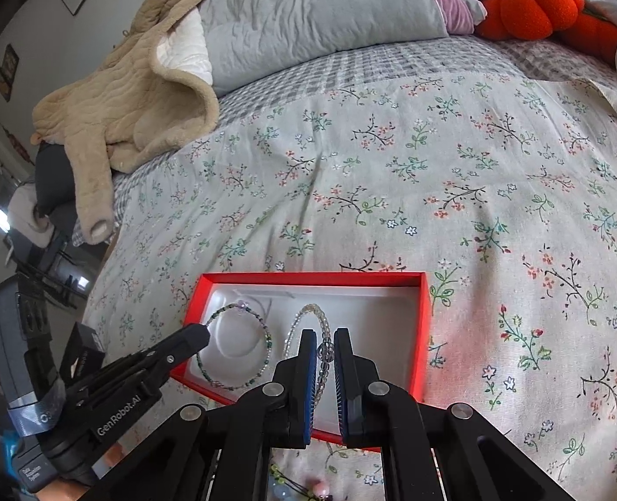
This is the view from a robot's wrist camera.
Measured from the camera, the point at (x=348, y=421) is 6.5 cm away.
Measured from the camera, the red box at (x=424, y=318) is 12.1 cm away.
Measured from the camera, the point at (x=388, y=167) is 27.8 cm away.
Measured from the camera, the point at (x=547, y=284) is 13.8 cm away.
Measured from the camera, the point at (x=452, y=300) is 17.1 cm away.
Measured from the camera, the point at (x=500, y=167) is 21.8 cm away.
